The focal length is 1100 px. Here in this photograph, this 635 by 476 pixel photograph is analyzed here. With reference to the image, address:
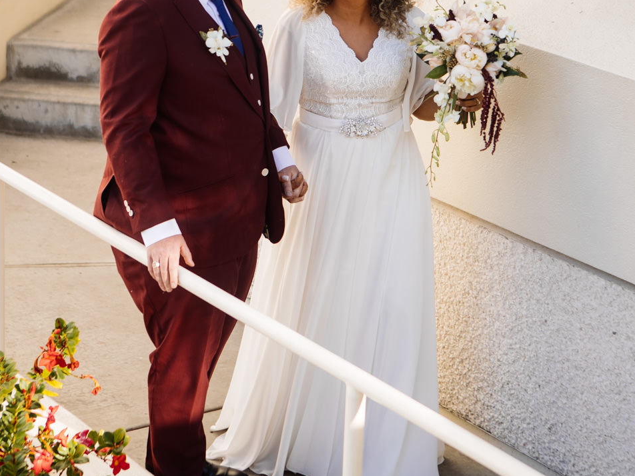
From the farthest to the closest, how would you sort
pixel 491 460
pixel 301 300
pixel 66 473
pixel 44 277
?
pixel 44 277
pixel 301 300
pixel 66 473
pixel 491 460

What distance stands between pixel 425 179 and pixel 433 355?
54cm

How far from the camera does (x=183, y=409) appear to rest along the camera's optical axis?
2.94 m

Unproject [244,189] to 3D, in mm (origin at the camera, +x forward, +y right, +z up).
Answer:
(2893, -194, 128)

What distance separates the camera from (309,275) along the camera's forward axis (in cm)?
332

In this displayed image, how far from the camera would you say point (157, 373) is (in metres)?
2.92

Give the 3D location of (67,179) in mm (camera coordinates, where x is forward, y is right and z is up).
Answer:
(5264, -1213, 282)

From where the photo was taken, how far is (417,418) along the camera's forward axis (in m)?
1.92

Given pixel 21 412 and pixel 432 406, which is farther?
pixel 432 406

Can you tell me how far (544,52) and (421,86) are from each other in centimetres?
38

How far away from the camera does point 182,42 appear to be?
270 centimetres

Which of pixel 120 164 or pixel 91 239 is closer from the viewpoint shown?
pixel 120 164

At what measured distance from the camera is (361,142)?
10.5 ft

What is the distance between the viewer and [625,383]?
3.29 meters

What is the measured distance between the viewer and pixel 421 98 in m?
3.37

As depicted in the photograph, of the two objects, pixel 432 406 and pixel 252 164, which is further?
pixel 432 406

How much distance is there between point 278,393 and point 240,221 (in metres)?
0.69

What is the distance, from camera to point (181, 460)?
3.00 m

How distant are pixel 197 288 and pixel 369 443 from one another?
1096mm

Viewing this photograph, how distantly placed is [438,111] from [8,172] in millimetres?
1221

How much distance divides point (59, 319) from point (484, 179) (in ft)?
4.93

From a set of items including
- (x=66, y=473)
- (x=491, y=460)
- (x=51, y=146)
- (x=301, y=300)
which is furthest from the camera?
(x=51, y=146)

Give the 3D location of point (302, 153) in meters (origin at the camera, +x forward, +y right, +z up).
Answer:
(3.29, -0.05, 0.26)
